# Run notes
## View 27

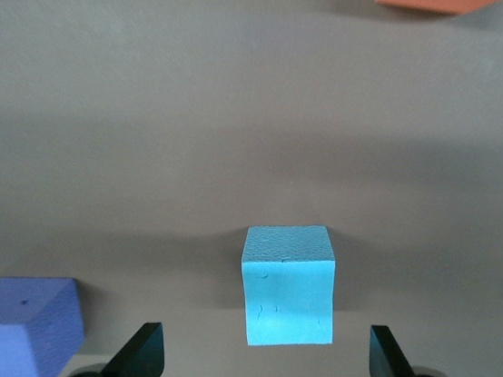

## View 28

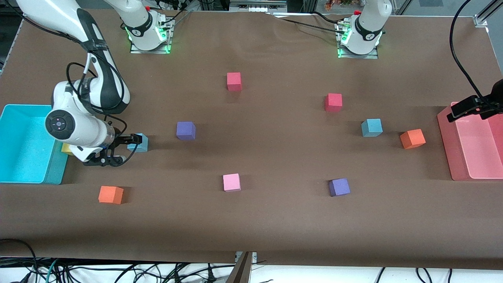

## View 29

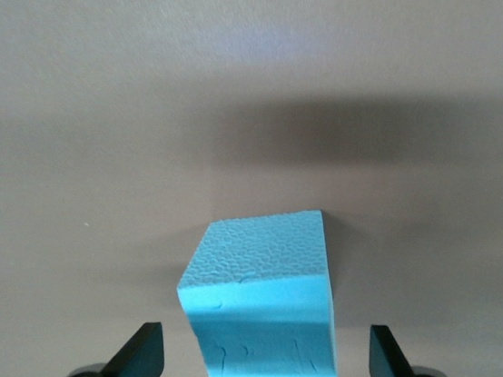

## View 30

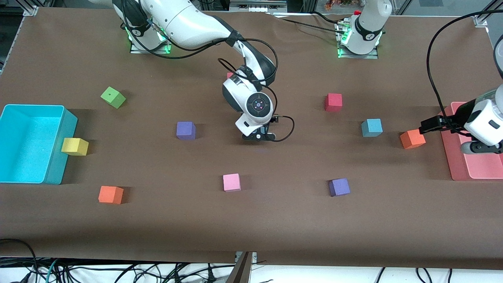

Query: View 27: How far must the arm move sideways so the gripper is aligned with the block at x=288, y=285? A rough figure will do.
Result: Right by 9 mm.
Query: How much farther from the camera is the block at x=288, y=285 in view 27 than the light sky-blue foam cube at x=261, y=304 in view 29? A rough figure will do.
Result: 81 mm.
